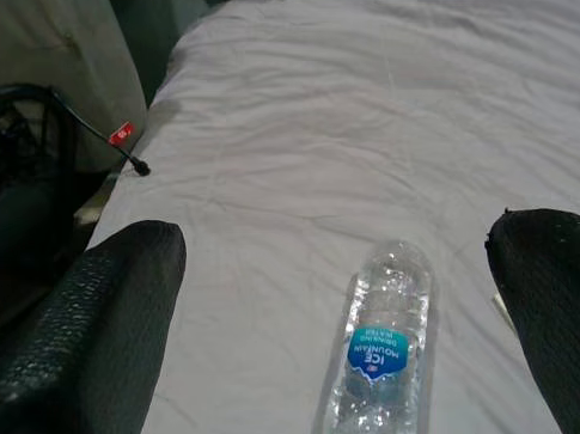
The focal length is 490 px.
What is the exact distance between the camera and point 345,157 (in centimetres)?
54.2

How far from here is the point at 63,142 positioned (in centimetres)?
61.8

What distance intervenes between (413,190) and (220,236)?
0.197 meters

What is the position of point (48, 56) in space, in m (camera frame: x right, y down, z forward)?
(-0.270, -0.179, 0.544)

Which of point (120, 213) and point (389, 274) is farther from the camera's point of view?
point (120, 213)

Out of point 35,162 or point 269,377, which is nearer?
point 269,377

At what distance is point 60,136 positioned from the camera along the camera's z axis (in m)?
0.613

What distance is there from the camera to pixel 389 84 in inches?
25.24

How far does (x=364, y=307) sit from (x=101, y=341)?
1.040 feet

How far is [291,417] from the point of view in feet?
1.105

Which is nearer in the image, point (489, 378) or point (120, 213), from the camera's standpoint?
point (489, 378)

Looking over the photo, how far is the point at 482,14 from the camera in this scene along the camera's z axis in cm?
75.6

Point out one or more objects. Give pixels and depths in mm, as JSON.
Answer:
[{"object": "bottle", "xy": [380, 358], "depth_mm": 312}]

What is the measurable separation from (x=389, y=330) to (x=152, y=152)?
15.58 inches

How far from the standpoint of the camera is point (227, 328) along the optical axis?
0.398 meters

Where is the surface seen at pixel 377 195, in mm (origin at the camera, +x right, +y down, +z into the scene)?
(88, -22, 489)

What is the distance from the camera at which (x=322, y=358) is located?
36.3cm

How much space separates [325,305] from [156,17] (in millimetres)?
753
